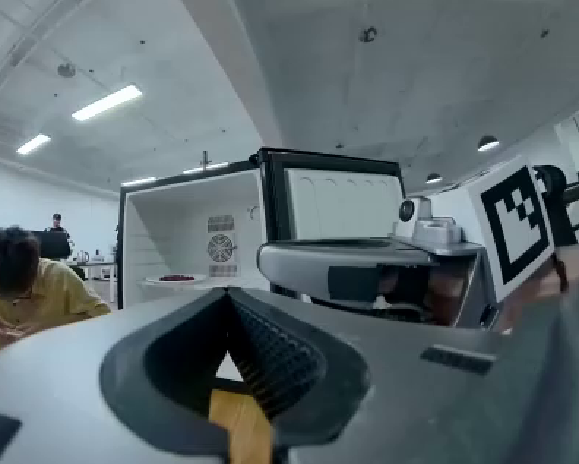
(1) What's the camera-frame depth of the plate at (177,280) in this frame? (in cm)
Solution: 50 centimetres
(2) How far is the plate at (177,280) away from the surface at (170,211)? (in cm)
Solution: 25 centimetres
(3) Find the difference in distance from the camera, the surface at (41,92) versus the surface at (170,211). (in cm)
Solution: 89 centimetres
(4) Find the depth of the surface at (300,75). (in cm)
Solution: 266 centimetres
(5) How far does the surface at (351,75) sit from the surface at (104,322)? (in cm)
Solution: 368 centimetres
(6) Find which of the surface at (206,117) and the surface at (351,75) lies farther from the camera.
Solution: the surface at (206,117)
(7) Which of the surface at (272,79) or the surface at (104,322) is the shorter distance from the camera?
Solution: the surface at (104,322)
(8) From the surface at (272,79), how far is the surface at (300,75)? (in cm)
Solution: 40 centimetres
